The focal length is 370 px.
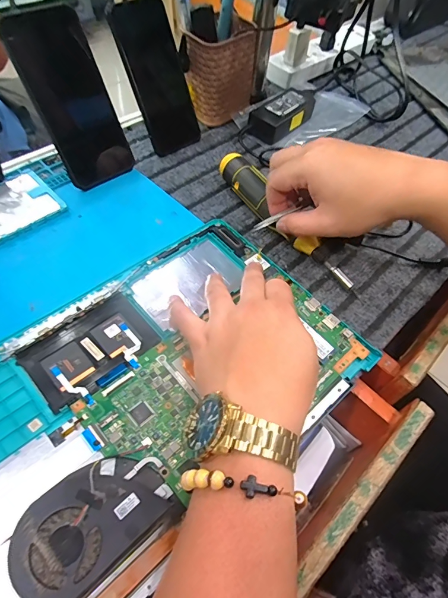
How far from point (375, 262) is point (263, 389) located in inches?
10.13

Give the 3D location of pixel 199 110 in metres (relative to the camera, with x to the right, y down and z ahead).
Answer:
(-0.035, -0.268, 0.533)

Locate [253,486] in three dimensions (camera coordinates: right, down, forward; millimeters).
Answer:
(16, 104, 201)

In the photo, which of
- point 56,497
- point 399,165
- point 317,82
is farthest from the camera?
point 317,82

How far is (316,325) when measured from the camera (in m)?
0.36

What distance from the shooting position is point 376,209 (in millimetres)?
316

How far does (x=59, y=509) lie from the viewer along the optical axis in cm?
25.3

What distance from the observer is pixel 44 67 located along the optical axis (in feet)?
1.28

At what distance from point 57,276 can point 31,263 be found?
32mm

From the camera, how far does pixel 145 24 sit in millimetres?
445

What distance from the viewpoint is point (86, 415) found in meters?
0.29

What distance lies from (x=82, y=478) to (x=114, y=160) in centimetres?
35.1

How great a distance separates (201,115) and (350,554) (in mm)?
567

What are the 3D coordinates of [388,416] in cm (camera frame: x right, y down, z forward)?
(15.7, 11.2, 34.4)

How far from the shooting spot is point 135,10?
0.44 metres

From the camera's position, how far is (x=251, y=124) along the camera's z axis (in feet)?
1.75

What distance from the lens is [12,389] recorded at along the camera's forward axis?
30.4 centimetres

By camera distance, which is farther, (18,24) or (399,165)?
(18,24)

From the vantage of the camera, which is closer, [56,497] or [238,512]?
[238,512]

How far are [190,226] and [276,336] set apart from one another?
0.20 m

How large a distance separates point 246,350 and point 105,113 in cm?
34.2

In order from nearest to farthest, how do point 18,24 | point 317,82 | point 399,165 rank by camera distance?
point 399,165
point 18,24
point 317,82

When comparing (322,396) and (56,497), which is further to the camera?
(322,396)
